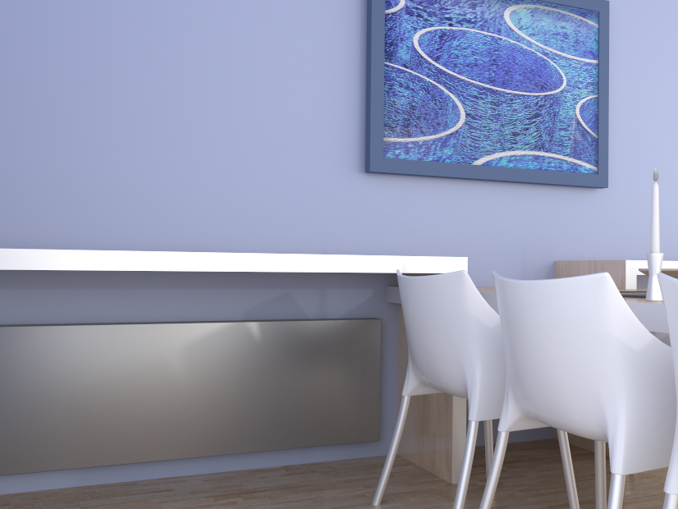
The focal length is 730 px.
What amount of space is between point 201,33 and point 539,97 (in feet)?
5.04

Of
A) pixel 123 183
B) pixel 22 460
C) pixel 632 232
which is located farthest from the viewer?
pixel 632 232

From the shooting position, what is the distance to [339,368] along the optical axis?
9.60ft

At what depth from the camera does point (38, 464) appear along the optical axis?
2.52 m

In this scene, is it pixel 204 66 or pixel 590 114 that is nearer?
pixel 204 66

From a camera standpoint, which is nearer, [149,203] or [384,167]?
[149,203]

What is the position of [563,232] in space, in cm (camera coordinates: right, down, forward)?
(107, -10, 344)

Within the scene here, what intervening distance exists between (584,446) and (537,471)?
480 millimetres

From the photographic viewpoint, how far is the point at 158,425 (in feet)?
8.74

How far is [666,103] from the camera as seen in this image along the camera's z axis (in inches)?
145

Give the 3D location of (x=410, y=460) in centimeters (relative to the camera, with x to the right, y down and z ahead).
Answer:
(29, 85, 299)

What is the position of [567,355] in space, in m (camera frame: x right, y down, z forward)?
(0.51, 0.23, 1.61)

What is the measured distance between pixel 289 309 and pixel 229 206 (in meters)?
0.47

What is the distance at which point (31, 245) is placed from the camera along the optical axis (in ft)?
8.51

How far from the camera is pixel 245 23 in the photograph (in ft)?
9.47

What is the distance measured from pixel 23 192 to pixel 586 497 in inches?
88.2

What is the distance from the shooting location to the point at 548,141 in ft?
10.9

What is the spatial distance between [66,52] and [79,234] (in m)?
0.65

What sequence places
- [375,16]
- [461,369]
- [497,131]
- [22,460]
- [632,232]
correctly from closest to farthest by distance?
[461,369] < [22,460] < [375,16] < [497,131] < [632,232]

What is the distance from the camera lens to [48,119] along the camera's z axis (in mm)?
2620

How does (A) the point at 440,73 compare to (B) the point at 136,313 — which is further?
(A) the point at 440,73

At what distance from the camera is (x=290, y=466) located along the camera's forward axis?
114 inches

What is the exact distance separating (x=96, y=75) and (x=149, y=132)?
269mm
